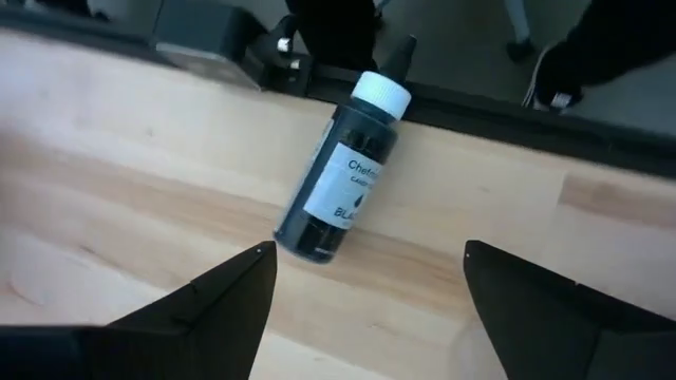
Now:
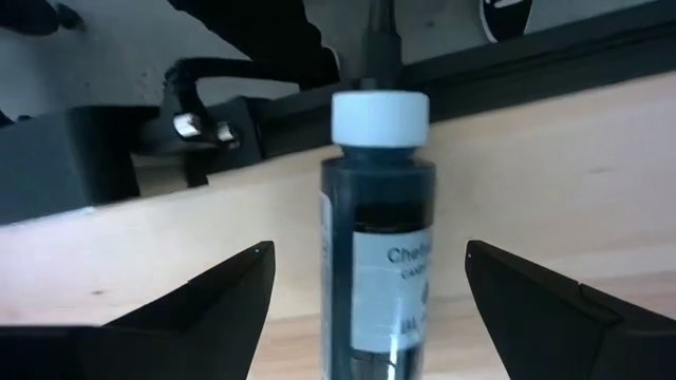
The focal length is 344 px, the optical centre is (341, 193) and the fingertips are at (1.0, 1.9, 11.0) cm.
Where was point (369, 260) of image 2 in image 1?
[338, 161]
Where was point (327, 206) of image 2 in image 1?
[331, 124]
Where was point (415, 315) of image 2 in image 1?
[347, 210]
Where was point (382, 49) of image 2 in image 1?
[399, 62]
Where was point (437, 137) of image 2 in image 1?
[405, 129]
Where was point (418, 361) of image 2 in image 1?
[334, 239]
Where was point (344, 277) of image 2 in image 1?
[320, 166]
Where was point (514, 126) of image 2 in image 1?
[450, 143]
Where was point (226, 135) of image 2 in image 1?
[296, 65]
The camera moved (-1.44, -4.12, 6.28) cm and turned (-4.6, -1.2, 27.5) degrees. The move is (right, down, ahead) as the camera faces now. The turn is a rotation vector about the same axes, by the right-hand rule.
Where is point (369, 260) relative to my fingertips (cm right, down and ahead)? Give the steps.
Match in image 1: (338, 161)
Lens distortion: small
Without the rotation = (338, 161) rotated by (4.6, 1.2, -27.5) degrees = (324, 137)
Disparity in y = 137 - 260 = -123 px
Pixels from centre = 137 - 193 = -56 px
Depth = (focal length * move down - pixels from centre * move ahead) / disparity = (344 * (-4.12) - (-56) * 6.28) / (-123) = (-1417.28 - (-351.68)) / (-123) = -1065.6 / (-123) = 8.7 cm
Right of the camera = (x - centre x) * depth / focal length = (369 - 341) * 8.7 / 344 = 0.7 cm
Down from the camera = (y - centre y) * depth / focal length = (260 - 193) * 8.7 / 344 = 1.7 cm
Offset = (right, down, depth) - fingertips = (0.7, 1.7, 8.7) - (1.0, 1.9, 11.0) = (-0.3, -0.2, -2.3) cm
Between the fingers? yes
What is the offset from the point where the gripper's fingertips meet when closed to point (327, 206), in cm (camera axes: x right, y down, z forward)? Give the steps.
Match in image 1: (331, 124)
Lens distortion: small
Without the rotation = (331, 124) rotated by (4.6, 1.2, -27.5) degrees = (300, 107)
Disparity in y = 107 - 206 = -99 px
Pixels from centre = 107 - 193 = -86 px
Depth = (focal length * move down - pixels from centre * move ahead) / disparity = (344 * (-4.12) - (-86) * 6.28) / (-99) = (-1417.28 - (-540.08)) / (-99) = -877.2 / (-99) = 8.9 cm
Right of the camera = (x - centre x) * depth / focal length = (327 - 341) * 8.9 / 344 = -0.4 cm
Down from the camera = (y - centre y) * depth / focal length = (206 - 193) * 8.9 / 344 = 0.3 cm
Offset = (right, down, depth) - fingertips = (-0.4, 0.3, 8.9) - (1.0, 1.9, 11.0) = (-1.4, -1.6, -2.1) cm
Between the fingers? no
